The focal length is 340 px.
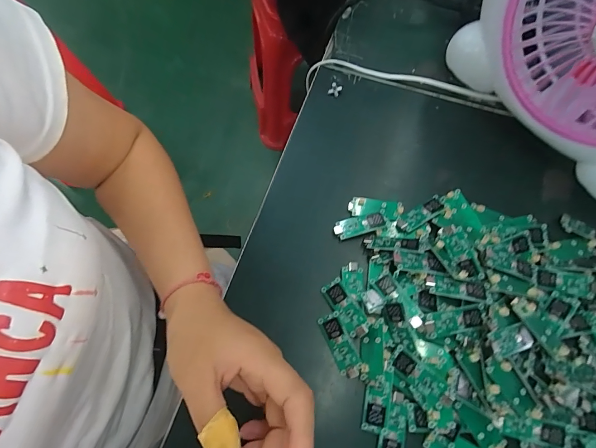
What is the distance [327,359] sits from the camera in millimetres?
278

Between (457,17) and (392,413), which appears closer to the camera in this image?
(392,413)

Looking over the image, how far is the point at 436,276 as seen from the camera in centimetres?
28.5

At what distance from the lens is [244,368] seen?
191 millimetres

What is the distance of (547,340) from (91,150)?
0.40 metres

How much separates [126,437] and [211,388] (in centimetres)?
19.3

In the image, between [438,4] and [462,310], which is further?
[438,4]

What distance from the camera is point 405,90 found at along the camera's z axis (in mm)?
384

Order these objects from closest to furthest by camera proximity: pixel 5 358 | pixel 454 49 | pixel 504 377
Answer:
pixel 5 358 → pixel 504 377 → pixel 454 49

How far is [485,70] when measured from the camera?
13.90 inches

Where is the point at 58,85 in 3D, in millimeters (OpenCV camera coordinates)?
(-157, -91, 222)

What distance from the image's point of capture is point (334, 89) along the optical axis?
37.6cm

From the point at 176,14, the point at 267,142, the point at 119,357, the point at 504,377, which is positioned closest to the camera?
the point at 504,377

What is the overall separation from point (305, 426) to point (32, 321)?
14.0cm

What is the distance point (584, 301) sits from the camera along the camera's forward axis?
28.7cm

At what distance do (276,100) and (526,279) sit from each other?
0.95 metres

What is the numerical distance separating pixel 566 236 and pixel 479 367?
0.16m

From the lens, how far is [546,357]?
26.1 centimetres

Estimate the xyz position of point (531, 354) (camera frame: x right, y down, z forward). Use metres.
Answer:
(0.179, 0.100, 0.260)

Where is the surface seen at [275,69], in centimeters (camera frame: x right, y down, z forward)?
(-6.8, -45.8, 100.1)

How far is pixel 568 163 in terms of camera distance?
33.5 cm

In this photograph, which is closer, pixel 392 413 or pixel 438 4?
pixel 392 413

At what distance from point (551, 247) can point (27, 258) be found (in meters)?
0.39
